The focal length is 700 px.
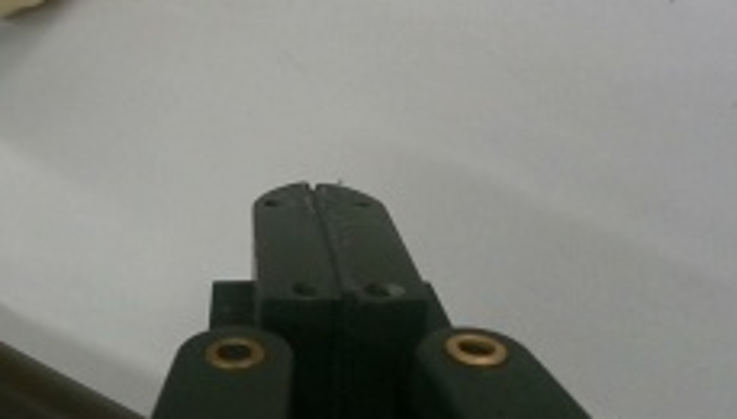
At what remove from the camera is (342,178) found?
0.160 m

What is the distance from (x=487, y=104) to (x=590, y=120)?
22 mm

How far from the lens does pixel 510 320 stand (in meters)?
0.142

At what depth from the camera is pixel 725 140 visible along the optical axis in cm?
15.5

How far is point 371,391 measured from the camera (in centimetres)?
8.1

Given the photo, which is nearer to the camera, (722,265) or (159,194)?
(722,265)

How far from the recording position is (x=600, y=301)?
0.465ft

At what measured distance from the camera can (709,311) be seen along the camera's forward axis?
0.139 meters

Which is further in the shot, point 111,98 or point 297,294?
point 111,98

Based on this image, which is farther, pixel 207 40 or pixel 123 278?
pixel 207 40

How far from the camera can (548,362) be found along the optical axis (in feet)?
0.450

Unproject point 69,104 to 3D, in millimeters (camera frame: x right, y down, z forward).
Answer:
(-80, -28, 180)

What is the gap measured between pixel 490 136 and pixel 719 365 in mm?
63

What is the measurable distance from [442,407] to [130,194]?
0.118 metres

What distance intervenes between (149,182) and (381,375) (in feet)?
0.344

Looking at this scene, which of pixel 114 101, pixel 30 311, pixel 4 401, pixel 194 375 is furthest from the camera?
pixel 114 101

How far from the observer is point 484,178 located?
157 mm

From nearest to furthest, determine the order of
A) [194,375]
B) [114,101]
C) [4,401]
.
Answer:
[194,375] → [4,401] → [114,101]

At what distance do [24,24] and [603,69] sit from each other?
15.5 cm

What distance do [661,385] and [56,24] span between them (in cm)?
17.6

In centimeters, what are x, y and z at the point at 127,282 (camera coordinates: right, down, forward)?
(-5.6, 1.7, 15.5)

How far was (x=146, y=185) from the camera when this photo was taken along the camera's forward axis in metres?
0.166

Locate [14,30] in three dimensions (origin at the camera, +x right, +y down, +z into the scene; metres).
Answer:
(-0.103, -0.053, 0.195)
